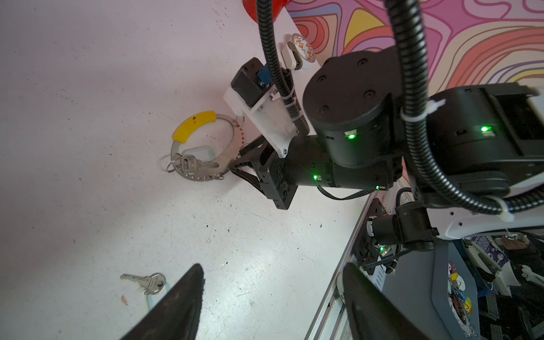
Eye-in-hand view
Give the depth of the loose key at (153, 284) relative to the camera. (Unit: cm) 20.6 cm.
From the jaws, how far left or right is the loose key at (153, 284) in cm? Left: 12.9 cm.
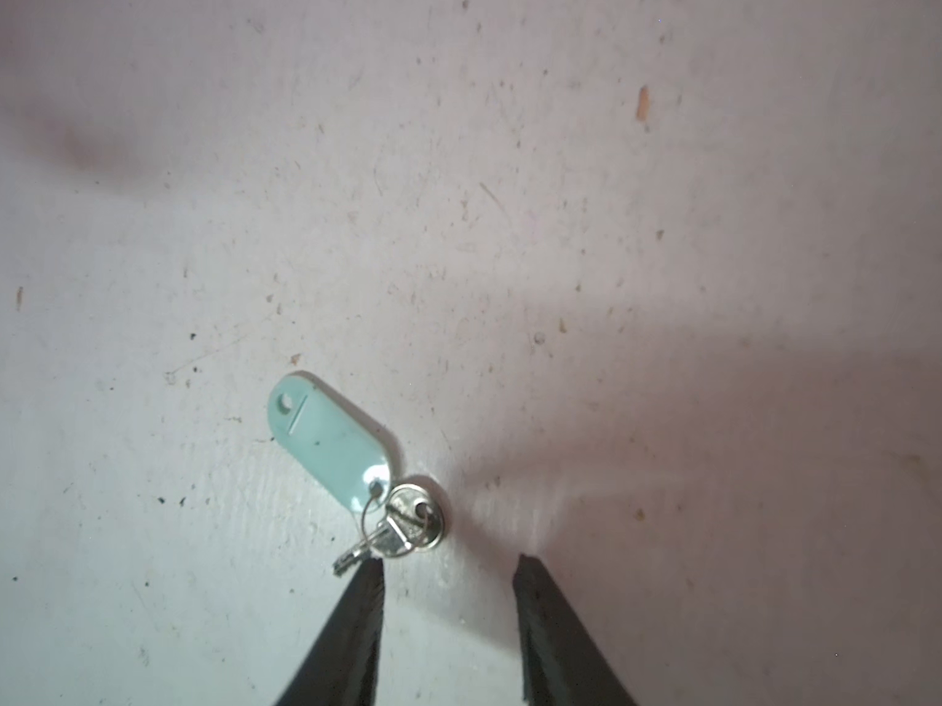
Give the depth of the pale teal tag at (330, 439) relative to the camera. (Unit: cm) 12.3 cm.
From the jaws, how far left or right is the pale teal tag at (330, 439) in cm? Left: 3.2 cm.
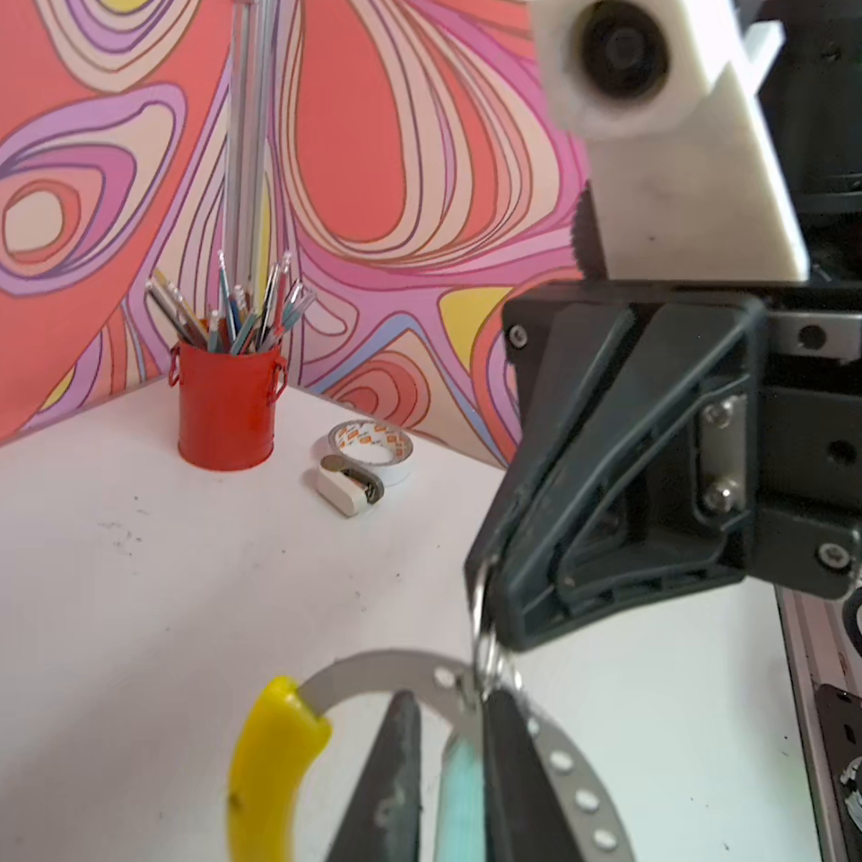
Give the depth of the yellow sleeve at (269, 796) relative to the camera. (Unit: cm) 8.3 cm.
From the jaws, how far left or right is the yellow sleeve at (269, 796) in cm? Left: 2.5 cm.
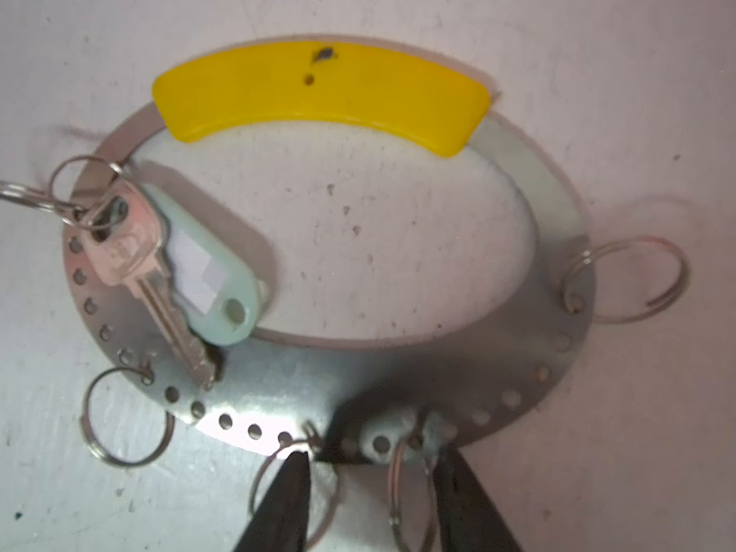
Give the depth of the pale plastic tag at (213, 264) relative to the camera. (Unit: cm) 11.0 cm.
From the jaws, how far left or right is the pale plastic tag at (213, 264) in cm? Left: 3.9 cm.
